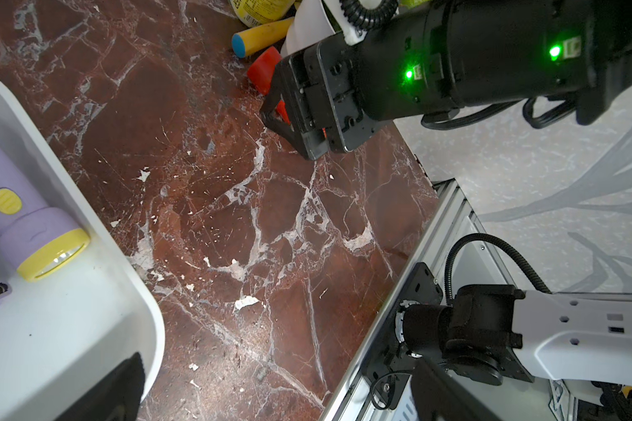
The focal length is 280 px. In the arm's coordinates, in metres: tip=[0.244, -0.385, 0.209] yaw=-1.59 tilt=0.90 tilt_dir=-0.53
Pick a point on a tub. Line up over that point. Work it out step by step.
Tub: pixel (156, 333)
Where the gripper would land: (165, 327)
Error right in the picture ≈ -0.019 m
Error up in the picture ≈ 0.002 m
Picture right, in the arm's axes = (cos(yaw), sin(yaw)) = (cos(-1.59), sin(-1.59)) = (-0.019, -1.000)
Picture up, in the arm's axes = (-sin(yaw), cos(yaw)) = (1.000, -0.019)
Move = error right × picture right + error up × picture up = -0.019 × (-0.019, -1.000) + 0.002 × (1.000, -0.019) = (0.002, 0.019) m
Goal = tip + move = (0.244, -0.385) + (0.002, 0.019) = (0.246, -0.366) m
Distance to move = √(0.002² + 0.019²) = 0.019 m
Lined up before the move (within 0.02 m)? 0.019 < 0.02, so yes
